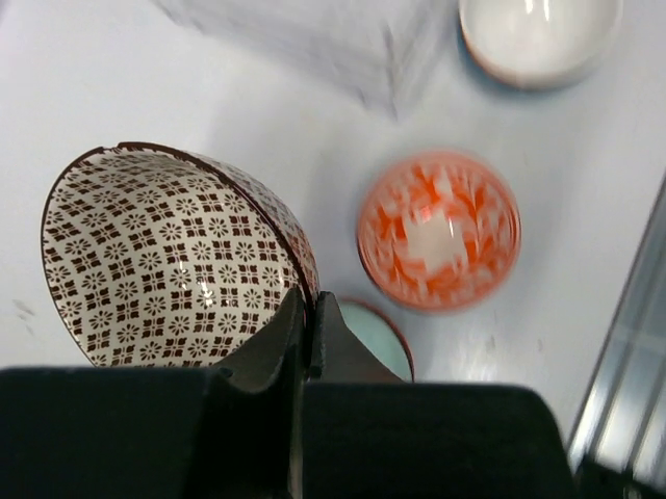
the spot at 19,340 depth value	417 mm
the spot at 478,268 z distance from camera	310 mm
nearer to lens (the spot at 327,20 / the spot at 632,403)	The spot at 632,403
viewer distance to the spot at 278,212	151 mm
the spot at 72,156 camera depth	422 mm
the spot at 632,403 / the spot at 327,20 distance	430 mm
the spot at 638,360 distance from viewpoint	327 mm
